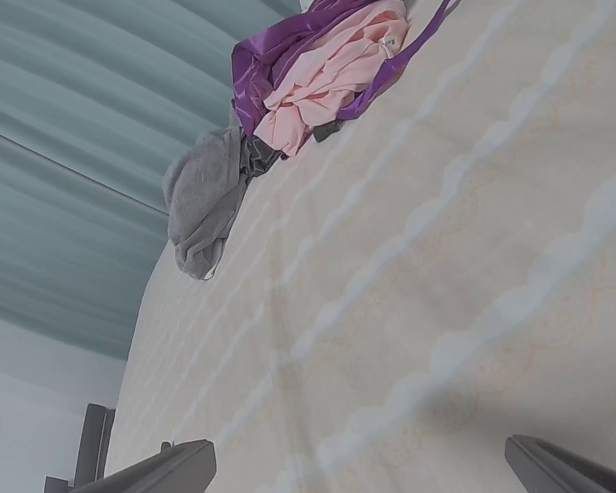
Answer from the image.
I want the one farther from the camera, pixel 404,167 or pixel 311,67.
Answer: pixel 311,67
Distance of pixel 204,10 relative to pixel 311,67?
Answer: roughly 133.5cm
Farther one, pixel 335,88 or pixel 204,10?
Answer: pixel 204,10
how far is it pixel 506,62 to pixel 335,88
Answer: roughly 17.5cm
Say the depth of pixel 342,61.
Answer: roughly 29.1cm
